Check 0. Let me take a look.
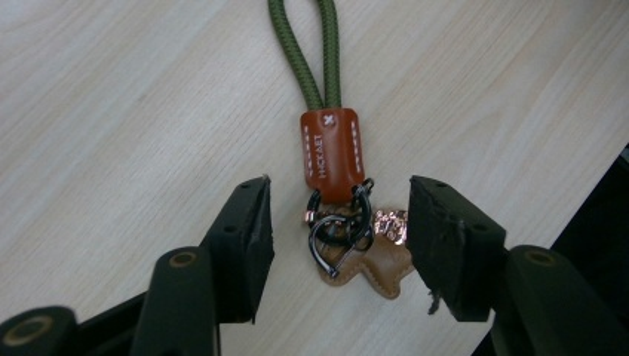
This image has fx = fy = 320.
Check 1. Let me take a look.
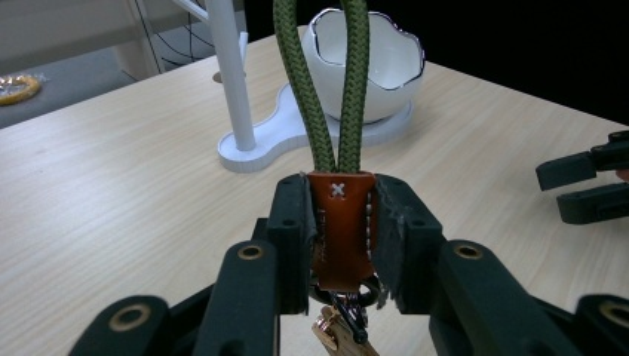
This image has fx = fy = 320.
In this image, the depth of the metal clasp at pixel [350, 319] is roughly 95 mm.
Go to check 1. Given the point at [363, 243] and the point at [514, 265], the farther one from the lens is the point at [514, 265].
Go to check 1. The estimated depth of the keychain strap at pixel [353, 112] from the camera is 88 mm.
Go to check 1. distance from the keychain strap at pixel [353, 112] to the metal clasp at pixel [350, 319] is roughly 60 mm
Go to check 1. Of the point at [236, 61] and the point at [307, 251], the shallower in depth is the point at [307, 251].
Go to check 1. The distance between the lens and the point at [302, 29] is 630 mm.
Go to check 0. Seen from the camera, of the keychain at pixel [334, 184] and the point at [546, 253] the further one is the keychain at pixel [334, 184].
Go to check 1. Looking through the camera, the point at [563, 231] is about 277 mm away.
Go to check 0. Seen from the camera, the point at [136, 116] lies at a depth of 140 mm.
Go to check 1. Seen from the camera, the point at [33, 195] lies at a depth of 302 mm.
